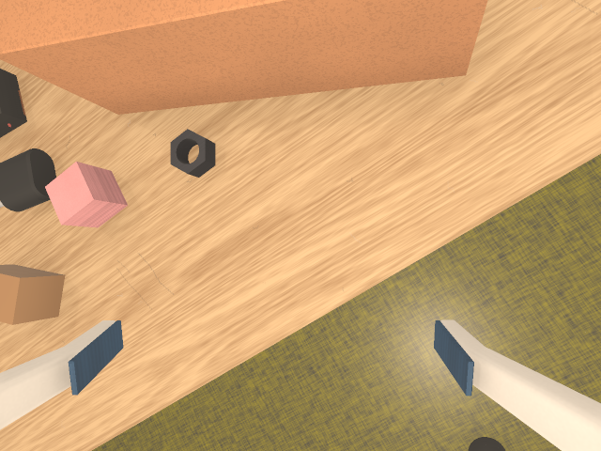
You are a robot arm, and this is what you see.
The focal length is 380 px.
[request] How much farther away does the nut at (183, 151) sit than the spot at (398, 19) in cm?
[reply] 9.3 cm
[request] Depth-wise, the spot at (167, 450) or the charger at (25, 179): which comes first?
[reply] The charger at (25, 179)
[request] Tell me how far into the scene the block at (85, 195) sits, measured from the camera. Measure in cm.
[reply] 24.4 cm
[request] Does the spot at (494, 150) appear deeper in the image than the spot at (135, 288)? (Y/N)
[reply] N
[request] Say which is more distant from the camera: the spot at (361, 279) or the spot at (452, 262).
[reply] The spot at (452, 262)
[request] Using depth, how far is the nut at (183, 151) from the charger at (25, 179) in cm?
[reply] 12.1 cm
[request] What's the depth to the spot at (499, 163) in cm?
[reply] 20.3 cm
